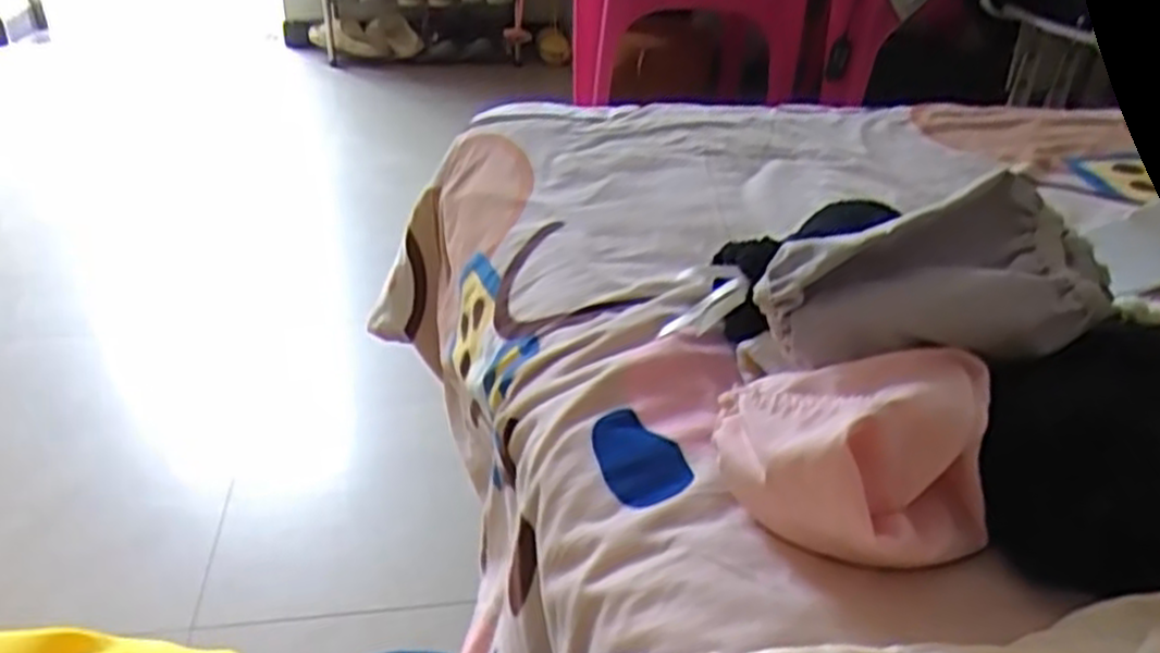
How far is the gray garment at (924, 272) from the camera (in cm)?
36.8
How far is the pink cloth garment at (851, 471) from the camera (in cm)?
34.0
